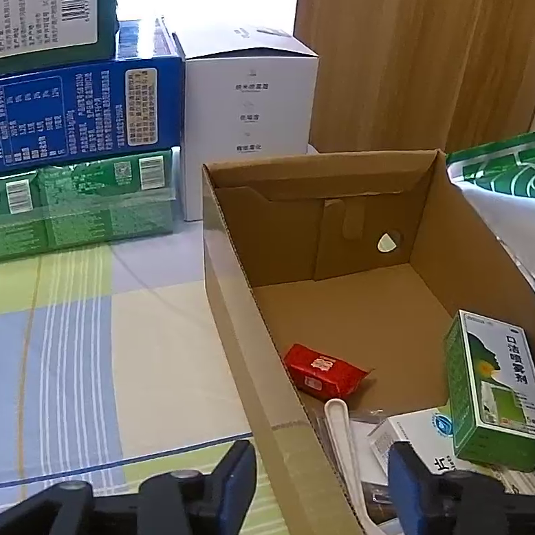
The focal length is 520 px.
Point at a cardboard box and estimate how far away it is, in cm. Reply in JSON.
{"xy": [249, 79], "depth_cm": 43.9}
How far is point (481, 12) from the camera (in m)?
0.664
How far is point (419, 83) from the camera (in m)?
0.720
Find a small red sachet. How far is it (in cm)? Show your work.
Position in the image: (318, 374)
Opposite edges: (314, 395), (329, 356)
Size in the image = sqrt((329 - 314)^2 + (395 - 356)^2) = 42 px
True size: about 3.1 cm
Distance from the camera = focal length * true size / size in the image = 520 * 3.1 / 42 = 38.4 cm
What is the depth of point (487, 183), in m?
0.227
